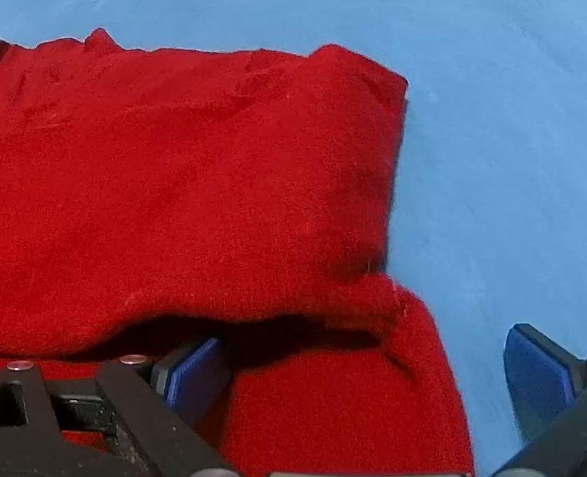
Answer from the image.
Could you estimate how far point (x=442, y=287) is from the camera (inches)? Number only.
7.2
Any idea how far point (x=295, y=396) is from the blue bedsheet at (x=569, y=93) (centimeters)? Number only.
27.1
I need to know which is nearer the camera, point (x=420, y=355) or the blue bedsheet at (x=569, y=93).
point (x=420, y=355)
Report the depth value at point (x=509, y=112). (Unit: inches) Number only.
10.8
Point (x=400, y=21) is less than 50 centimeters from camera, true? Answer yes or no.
Yes.
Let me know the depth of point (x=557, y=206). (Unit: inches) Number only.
8.4
